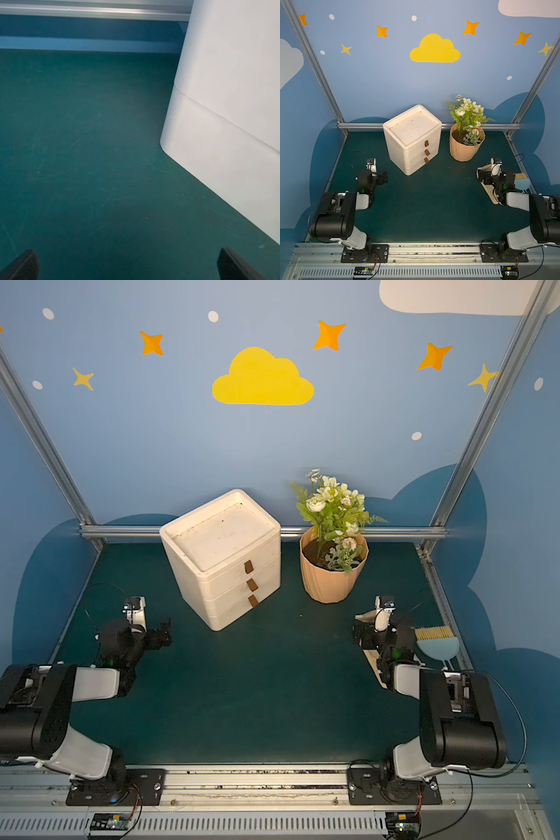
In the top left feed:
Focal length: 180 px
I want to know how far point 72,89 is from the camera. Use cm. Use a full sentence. Seen from the camera, point 72,89 lies at a depth of 27.3 cm.
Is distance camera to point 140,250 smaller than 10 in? yes
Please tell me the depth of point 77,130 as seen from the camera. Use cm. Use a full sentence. From the viewpoint of this photo, point 77,130 is 22.4 cm away.
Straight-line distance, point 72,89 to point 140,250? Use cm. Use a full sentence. The actual distance between point 72,89 and point 140,250 is close to 22.3 cm.
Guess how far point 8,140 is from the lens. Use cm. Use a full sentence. In camera coordinates, point 8,140 has a depth of 20.7 cm.
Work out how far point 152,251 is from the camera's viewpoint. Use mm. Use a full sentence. Looking through the camera, point 152,251 is about 149 mm away.
